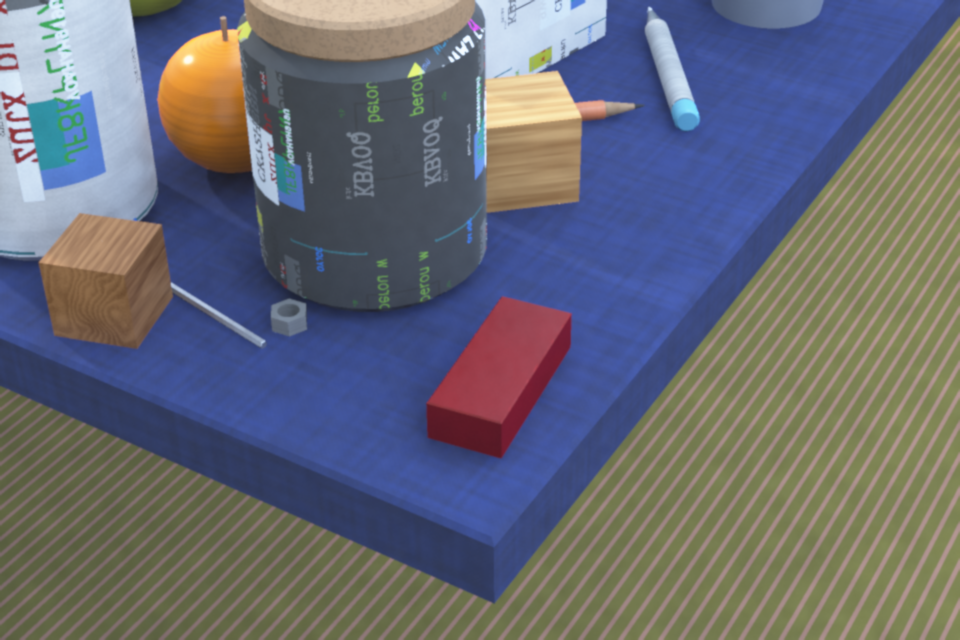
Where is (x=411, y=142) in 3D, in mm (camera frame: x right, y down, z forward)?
(-24, -62, 556)

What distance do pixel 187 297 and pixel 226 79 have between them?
97 mm

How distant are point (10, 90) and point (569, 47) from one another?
28.4 cm

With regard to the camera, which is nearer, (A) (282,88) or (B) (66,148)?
(A) (282,88)

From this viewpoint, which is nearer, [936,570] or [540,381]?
[540,381]

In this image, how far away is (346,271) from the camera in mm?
585

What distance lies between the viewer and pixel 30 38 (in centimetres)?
57.0

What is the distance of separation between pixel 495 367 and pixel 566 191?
0.436ft

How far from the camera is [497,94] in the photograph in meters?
0.654

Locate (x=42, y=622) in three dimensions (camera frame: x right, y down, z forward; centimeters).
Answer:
(-40.3, 27.9, 147.0)

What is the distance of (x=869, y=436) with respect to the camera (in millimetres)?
1666

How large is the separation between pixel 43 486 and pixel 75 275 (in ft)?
3.612

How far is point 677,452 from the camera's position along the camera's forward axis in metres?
1.648

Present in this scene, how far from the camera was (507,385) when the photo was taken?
54.2 cm

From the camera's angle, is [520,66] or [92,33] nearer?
[92,33]

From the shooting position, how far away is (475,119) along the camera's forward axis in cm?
57.6

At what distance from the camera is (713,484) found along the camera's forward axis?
1609 millimetres
